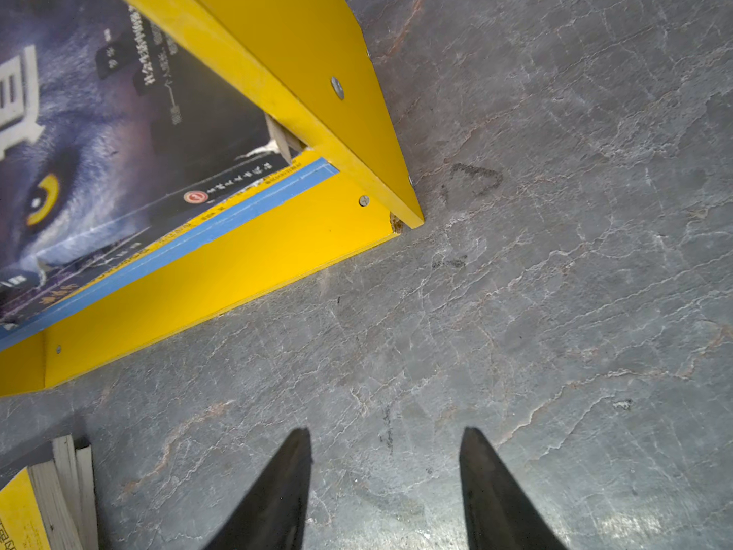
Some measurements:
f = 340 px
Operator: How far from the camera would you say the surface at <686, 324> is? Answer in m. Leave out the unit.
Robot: 0.210
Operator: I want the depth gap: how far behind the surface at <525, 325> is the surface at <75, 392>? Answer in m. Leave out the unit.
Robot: 0.197
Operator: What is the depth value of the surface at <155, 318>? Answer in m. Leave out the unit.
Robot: 0.385
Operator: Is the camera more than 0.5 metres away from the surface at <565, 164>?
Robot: no
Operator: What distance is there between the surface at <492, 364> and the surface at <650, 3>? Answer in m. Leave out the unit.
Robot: 0.274
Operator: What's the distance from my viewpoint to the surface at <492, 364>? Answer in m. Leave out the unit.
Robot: 0.255
